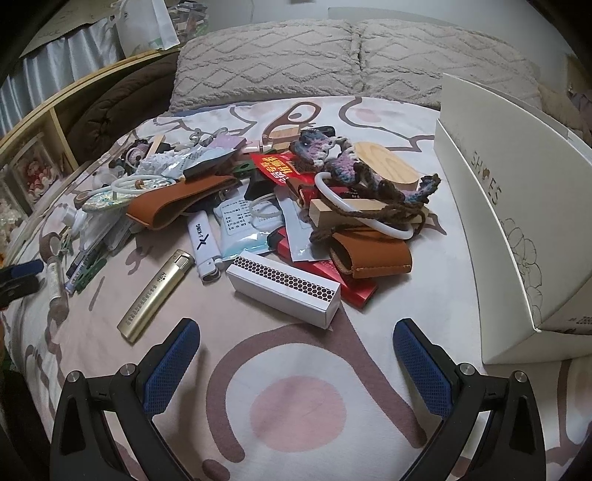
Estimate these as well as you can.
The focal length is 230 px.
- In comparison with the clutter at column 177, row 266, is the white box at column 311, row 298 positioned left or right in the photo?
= right
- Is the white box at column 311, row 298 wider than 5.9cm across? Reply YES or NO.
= NO.
